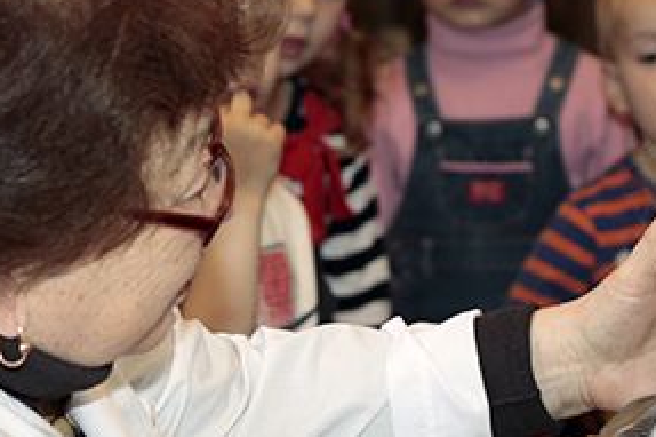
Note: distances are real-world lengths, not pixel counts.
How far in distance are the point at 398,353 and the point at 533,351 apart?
121mm

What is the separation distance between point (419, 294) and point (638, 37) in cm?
55

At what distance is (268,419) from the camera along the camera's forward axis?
6.74 ft

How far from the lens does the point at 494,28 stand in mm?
3671

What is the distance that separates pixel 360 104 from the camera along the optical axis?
3360 mm

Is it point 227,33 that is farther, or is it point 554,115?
point 554,115

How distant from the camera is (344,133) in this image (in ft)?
10.7

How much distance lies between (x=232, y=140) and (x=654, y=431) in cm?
85

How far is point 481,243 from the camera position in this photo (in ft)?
11.5

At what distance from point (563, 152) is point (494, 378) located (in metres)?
1.53

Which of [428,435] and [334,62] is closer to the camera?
[428,435]

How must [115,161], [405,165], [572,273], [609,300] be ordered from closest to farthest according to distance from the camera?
[115,161]
[609,300]
[572,273]
[405,165]

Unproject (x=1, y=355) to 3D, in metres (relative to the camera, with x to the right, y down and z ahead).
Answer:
(-0.23, 0.10, 1.63)

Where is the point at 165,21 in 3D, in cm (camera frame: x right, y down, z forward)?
(-11, -13, 156)

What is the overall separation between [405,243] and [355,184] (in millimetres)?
310

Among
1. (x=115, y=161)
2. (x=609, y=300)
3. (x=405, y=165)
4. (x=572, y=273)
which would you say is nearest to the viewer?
(x=115, y=161)

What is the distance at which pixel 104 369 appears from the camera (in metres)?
1.68

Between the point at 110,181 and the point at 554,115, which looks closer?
the point at 110,181

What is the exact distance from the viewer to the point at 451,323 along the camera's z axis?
211cm

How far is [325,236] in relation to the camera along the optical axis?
3.16 metres

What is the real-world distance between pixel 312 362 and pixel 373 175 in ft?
4.53

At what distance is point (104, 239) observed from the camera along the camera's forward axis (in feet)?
5.20

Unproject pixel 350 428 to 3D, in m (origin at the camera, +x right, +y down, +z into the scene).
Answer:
(0.02, 0.19, 2.05)
